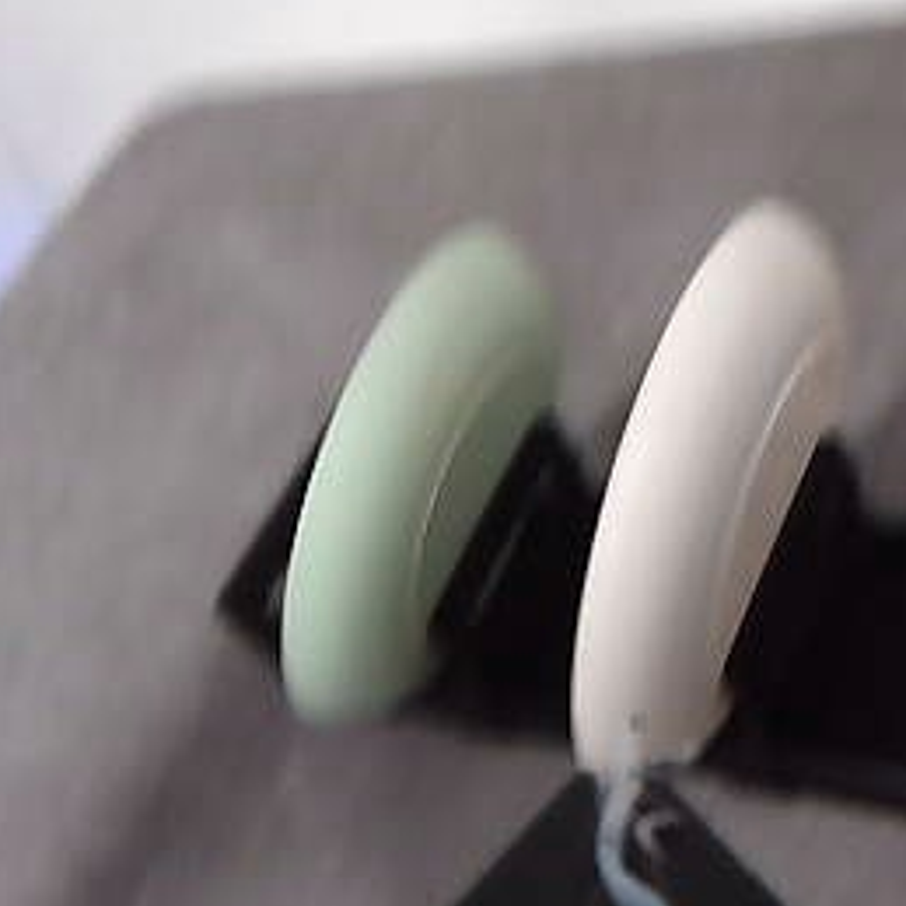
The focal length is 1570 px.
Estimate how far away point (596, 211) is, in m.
0.833
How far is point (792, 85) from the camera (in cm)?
82.9
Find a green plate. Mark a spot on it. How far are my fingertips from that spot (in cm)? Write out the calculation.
Where the fingertips would meet: at (621, 813), depth ≈ 13.4 cm
Green plate: at (449, 383), depth ≈ 52.7 cm
Ahead = object depth - fingertip depth = 52.7 - 13.4 = 39.3 cm
Right of the fingertips ≈ -5.8 cm
Down from the fingertips ≈ -6.8 cm
Distance = √(ahead² + right² + down²) = √(39.3² + (-5.8)² + (-6.8)²) = 40.3 cm
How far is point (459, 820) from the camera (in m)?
0.621
